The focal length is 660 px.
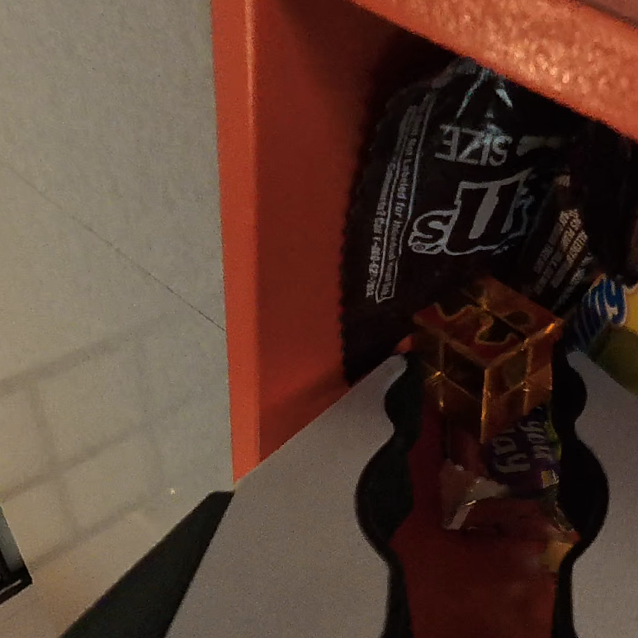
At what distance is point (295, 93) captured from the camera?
0.326 ft

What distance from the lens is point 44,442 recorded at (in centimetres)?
65.5

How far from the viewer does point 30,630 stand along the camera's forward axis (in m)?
4.996

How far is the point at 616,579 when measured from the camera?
0.229ft

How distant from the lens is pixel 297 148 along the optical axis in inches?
4.13

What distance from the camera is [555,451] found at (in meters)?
0.136

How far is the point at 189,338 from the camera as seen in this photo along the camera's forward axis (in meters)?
0.372

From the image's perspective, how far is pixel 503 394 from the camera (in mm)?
134
